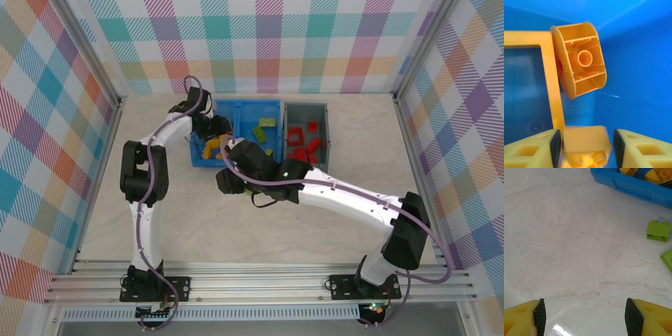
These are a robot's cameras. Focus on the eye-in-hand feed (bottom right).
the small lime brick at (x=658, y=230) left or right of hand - right
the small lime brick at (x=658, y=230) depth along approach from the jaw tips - 18.3 centimetres
